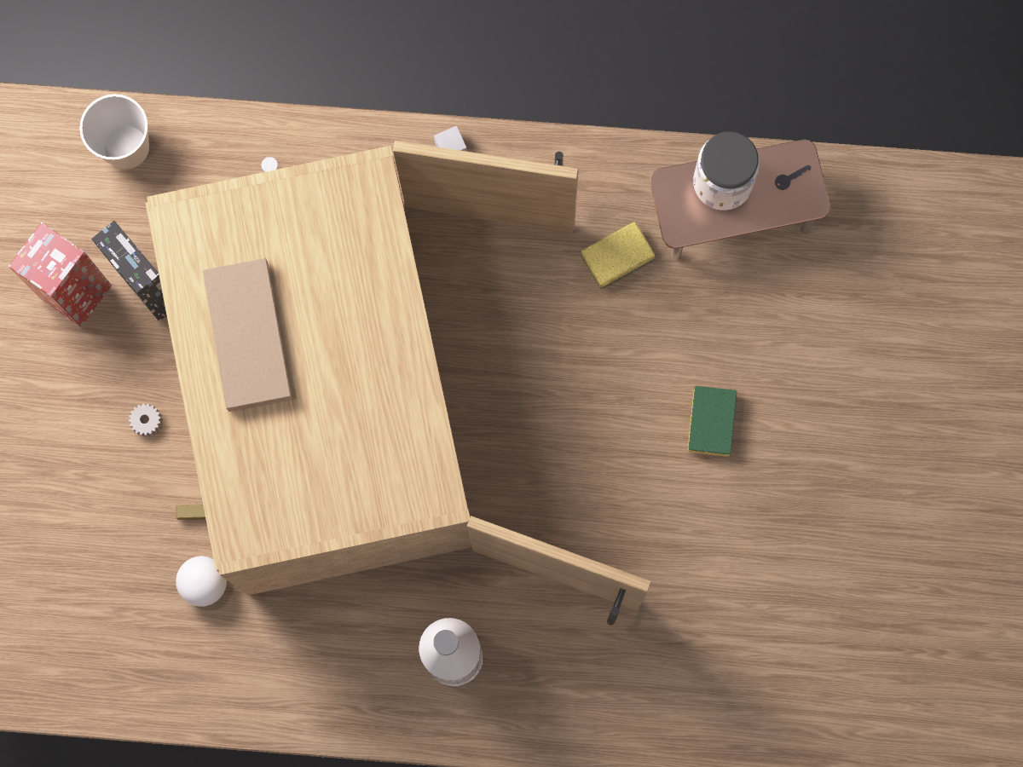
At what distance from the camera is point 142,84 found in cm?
399.6

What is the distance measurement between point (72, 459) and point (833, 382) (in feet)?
3.408

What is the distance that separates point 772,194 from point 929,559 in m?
0.533

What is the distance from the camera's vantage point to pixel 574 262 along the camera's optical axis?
10.373 ft

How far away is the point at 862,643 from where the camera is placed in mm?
3065

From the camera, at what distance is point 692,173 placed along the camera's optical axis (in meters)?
3.079

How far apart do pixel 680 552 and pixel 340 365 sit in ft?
1.834

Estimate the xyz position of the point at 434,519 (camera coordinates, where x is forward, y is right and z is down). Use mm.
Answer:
(2815, -94, 167)

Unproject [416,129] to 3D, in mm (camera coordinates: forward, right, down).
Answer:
(3198, -132, -354)

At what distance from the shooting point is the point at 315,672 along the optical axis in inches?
120.68

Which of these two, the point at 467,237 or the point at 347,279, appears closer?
the point at 347,279

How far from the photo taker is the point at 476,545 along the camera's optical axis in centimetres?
300.2

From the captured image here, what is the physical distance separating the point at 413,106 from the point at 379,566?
115.9 centimetres

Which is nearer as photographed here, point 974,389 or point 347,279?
point 347,279

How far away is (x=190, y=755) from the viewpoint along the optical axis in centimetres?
378.9

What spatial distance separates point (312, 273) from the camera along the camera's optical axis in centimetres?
287.2

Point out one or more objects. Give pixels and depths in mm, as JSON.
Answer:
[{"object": "ball", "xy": [199, 581], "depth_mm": 3022}, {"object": "bottle", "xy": [451, 651], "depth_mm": 2769}]
